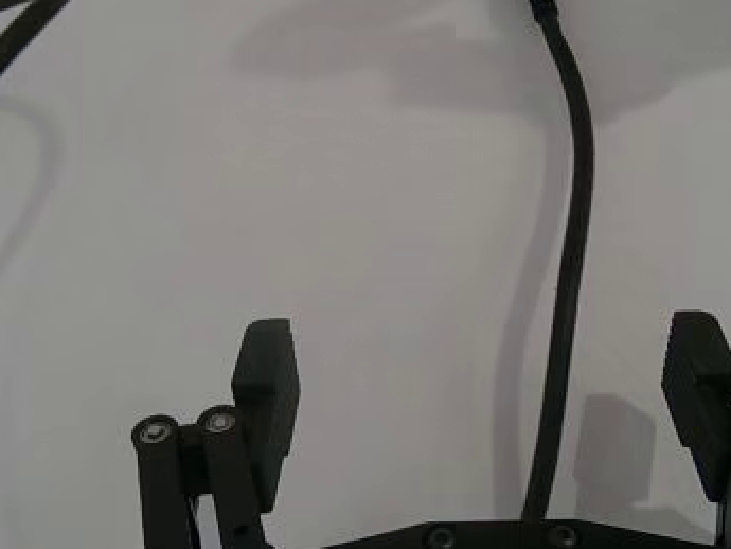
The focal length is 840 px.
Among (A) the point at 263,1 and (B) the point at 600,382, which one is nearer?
(B) the point at 600,382

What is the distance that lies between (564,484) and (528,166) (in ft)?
0.273

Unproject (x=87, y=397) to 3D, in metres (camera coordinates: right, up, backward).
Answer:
(-0.066, -0.030, -0.209)

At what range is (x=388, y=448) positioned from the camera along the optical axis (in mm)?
184

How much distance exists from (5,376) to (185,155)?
0.072 metres

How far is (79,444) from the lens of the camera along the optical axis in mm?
204

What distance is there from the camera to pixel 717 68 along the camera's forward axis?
0.220 meters

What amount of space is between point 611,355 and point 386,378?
5.2 cm

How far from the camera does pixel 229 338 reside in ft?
0.682

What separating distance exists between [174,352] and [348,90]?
8.6 cm

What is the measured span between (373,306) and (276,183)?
4.6 cm

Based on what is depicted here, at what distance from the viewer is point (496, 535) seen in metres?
0.117

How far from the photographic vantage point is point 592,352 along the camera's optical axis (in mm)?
188

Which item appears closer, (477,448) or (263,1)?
(477,448)

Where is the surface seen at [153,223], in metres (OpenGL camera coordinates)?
(-0.055, 0.013, -0.226)

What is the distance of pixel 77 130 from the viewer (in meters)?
0.246

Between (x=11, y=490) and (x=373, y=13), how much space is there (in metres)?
0.161

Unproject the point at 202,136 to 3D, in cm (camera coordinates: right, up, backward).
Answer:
(-4.4, 3.8, -23.6)

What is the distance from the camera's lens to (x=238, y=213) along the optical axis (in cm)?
22.2

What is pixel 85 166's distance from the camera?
239mm
